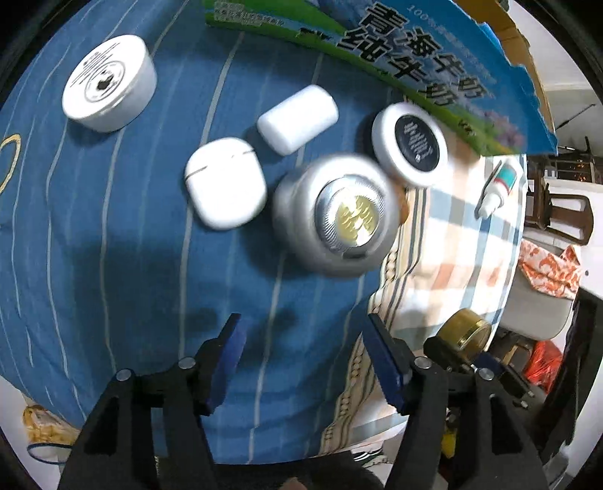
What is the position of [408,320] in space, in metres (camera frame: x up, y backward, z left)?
(-0.072, -0.236, -0.121)

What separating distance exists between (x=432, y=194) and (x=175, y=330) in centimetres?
27.7

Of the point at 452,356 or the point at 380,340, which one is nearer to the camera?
the point at 380,340

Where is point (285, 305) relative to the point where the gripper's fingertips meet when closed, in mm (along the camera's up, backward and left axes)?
(-6, -61, 13)

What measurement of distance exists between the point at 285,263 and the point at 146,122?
0.534 ft

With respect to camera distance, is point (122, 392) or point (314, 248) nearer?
point (122, 392)

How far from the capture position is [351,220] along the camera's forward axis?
137mm

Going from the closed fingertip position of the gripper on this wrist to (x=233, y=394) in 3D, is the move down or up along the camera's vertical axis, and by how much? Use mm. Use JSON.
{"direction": "down", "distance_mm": 105}

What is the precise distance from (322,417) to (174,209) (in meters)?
0.28

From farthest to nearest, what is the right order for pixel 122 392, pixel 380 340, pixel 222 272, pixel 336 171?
pixel 222 272 > pixel 336 171 > pixel 380 340 > pixel 122 392

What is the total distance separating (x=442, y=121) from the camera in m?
0.19

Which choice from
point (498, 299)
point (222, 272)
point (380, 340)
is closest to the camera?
point (380, 340)

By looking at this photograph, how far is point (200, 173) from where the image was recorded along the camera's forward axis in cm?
12.5

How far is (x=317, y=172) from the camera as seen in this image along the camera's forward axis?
0.13 metres

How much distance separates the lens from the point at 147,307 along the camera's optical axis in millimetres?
158

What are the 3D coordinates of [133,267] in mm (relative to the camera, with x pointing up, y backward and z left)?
(-8, -150, 133)

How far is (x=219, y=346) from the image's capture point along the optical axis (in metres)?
0.09

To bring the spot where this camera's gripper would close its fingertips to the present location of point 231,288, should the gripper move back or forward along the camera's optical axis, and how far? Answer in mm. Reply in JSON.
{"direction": "forward", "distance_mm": 46}

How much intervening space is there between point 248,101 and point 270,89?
21 mm

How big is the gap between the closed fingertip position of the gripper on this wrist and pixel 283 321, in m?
0.07

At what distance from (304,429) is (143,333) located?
227 mm

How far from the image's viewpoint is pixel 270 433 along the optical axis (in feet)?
0.74

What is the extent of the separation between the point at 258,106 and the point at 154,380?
0.18 metres

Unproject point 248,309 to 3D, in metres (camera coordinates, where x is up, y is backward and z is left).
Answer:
(-0.043, -0.183, 0.042)

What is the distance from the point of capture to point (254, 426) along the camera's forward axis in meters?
0.22

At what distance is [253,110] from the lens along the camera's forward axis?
151 millimetres

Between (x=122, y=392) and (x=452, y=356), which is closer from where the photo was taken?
(x=122, y=392)
